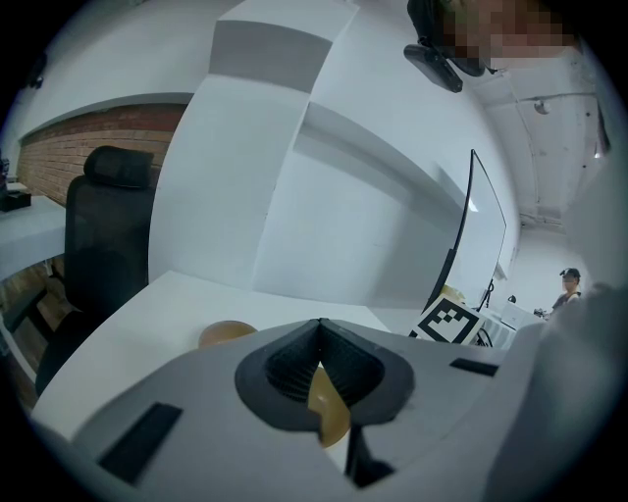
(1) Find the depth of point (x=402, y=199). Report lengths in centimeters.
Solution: 76.2
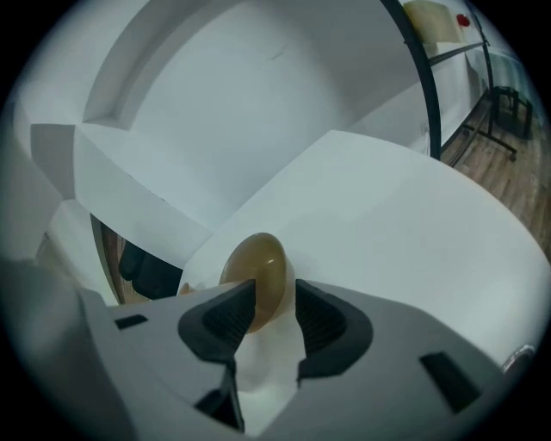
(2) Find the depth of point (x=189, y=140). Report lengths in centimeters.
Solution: 30.0
